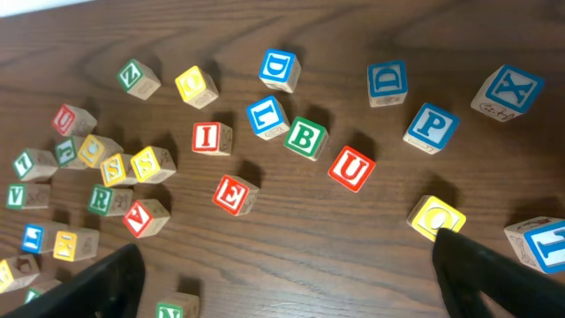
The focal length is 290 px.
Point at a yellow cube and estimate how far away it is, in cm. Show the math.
Position in the image: (433, 215)
Edges: (425, 236), (447, 204)
Span in the image = √((447 - 425)² + (236 - 204)²) = 39 px
Real span ≈ 3.0 cm
Distance = focal length · real span / span in the image = 290 · 3.0 / 39 = 22.3 cm
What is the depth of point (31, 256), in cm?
36.9
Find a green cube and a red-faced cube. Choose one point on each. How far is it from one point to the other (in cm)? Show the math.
Green cube: pixel (306, 137), depth ≈ 25.9 cm
Red-faced cube: pixel (351, 168), depth ≈ 24.4 cm
Offset across the image ≈ 4.6 cm
Depth offset = 25.9 - 24.4 = 1.5 cm
Distance = √(offset across the image² + depth offset²) = √(4.6² + 1.5²) = 4.8 cm
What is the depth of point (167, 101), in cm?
34.2
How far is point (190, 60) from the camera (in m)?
0.34
